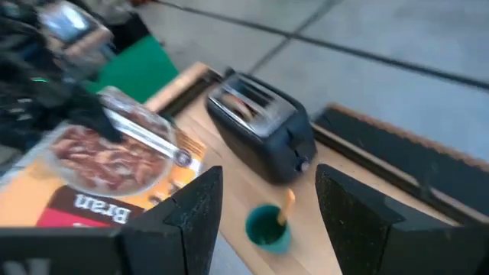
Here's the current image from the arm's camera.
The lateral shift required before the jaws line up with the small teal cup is 39 millimetres right.
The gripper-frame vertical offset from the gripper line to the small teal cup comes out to 293 millimetres down.
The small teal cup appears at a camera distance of 486 millimetres.
